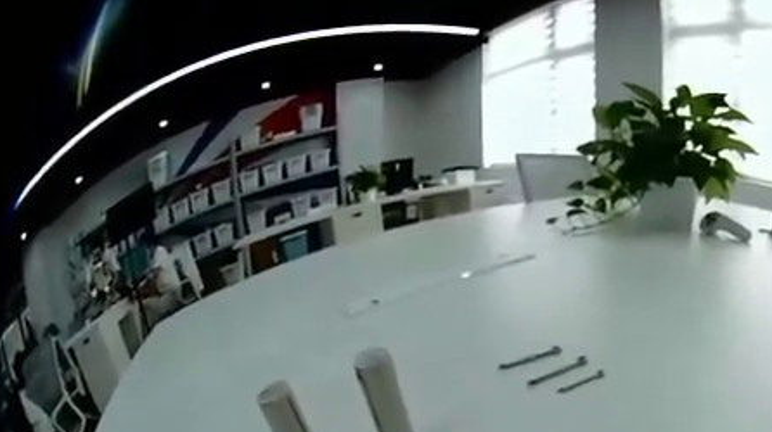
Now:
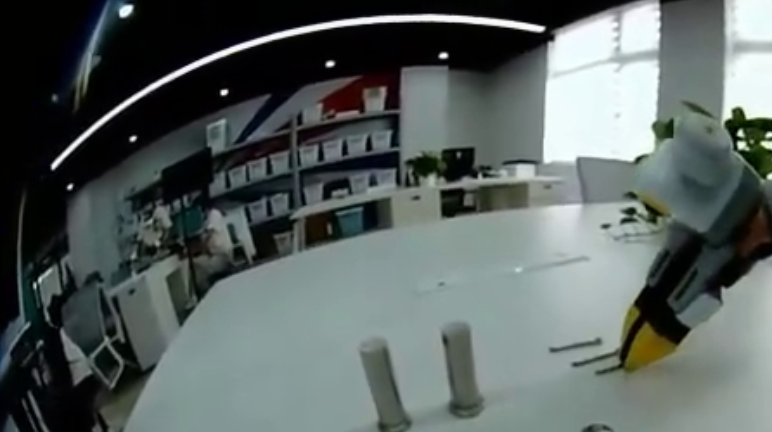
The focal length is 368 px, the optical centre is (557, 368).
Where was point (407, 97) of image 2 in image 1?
[343, 113]
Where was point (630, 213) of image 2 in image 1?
[577, 204]
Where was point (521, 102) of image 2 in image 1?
[458, 108]
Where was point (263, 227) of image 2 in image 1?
[209, 260]
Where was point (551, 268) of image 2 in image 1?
[497, 271]
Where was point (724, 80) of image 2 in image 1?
[662, 66]
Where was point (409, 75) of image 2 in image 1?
[344, 89]
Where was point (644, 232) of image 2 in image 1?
[593, 223]
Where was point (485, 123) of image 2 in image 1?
[422, 132]
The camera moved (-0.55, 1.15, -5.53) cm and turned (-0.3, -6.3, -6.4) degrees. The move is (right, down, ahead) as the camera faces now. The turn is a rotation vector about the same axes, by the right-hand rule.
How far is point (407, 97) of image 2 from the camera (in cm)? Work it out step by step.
In image 1: (343, 113)
Lens distortion: too large to triangulate
Depth ≈ 383.2 cm
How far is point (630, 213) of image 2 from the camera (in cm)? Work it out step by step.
In image 1: (577, 204)
Lens distortion: too large to triangulate
Depth ≈ 74.1 cm
